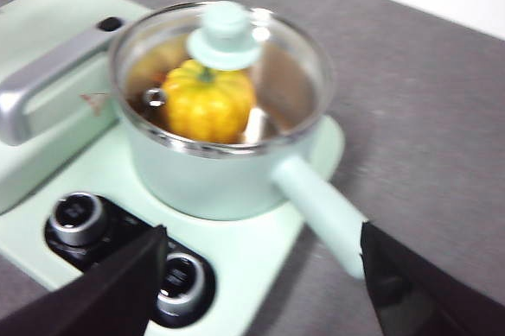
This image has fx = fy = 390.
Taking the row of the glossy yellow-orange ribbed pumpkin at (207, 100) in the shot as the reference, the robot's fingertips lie below it.
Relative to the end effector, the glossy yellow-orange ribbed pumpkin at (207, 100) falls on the left.
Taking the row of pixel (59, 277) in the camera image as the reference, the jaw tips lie above it.
